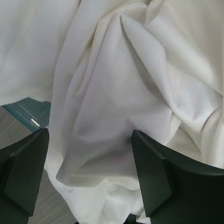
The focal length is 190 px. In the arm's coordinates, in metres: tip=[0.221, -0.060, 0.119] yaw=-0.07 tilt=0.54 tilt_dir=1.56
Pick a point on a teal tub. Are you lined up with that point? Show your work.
Teal tub: at (26, 112)
Spot straight below the gripper: (89, 132)
Error right in the picture ≈ -0.094 m
Error up in the picture ≈ -0.022 m (measured in the arm's xy plane; from this camera angle, the point appears above the landing spot)
Picture right, in the arm's axes = (cos(yaw), sin(yaw)) = (cos(-0.07), sin(-0.07)) = (0.998, -0.070)
Picture up, in the arm's axes = (-sin(yaw), cos(yaw)) = (0.070, 0.998)
Move = error right × picture right + error up × picture up = -0.094 × (0.998, -0.070) + (-0.022) × (0.070, 0.998) = (-0.095, -0.015) m
Goal = tip + move = (0.221, -0.060) + (-0.095, -0.015) = (0.126, -0.075) m
Distance to move = √((-0.095)² + (-0.015)²) = 0.096 m
Lined up (within 0.02 m)? 0.096 ≥ 0.02, so no
